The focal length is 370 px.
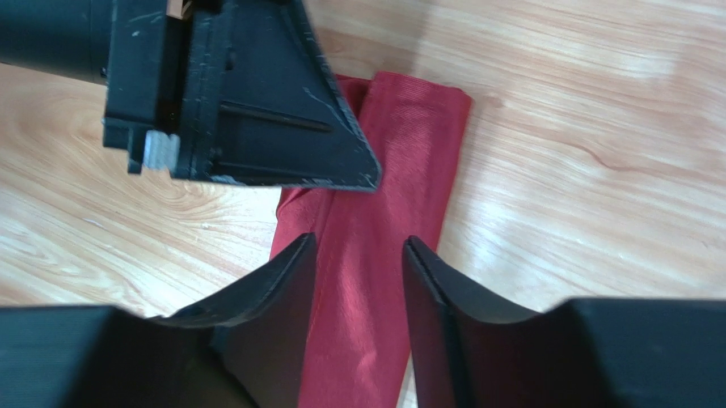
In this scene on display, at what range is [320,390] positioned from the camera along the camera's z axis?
19.9 centimetres

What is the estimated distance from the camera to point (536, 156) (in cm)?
17.5

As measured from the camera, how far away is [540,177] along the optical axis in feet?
0.577

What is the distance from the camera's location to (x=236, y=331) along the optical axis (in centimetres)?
5.6

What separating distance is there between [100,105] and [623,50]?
29.1 cm

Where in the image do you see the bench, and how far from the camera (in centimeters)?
(596,127), 16.9 centimeters

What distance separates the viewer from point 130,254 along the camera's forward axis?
0.768 ft

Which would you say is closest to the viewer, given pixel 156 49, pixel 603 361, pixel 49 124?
pixel 603 361

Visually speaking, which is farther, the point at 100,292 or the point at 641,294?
the point at 100,292

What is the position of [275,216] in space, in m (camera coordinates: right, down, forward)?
(-0.047, 0.008, 0.209)

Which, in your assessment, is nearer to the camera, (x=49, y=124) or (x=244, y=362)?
(x=244, y=362)

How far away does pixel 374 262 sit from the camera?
0.189 m

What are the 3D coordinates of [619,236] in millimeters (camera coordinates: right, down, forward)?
(123, 16, 170)

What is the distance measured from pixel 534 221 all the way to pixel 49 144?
302 mm

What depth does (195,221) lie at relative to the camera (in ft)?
0.725

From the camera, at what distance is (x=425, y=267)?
0.351ft

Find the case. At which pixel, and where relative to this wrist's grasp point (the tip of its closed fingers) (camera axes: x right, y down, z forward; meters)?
[417, 153], offset (0.029, -0.041, 0.028)

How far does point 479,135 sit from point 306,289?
0.117 metres

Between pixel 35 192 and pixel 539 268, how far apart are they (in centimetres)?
32.0
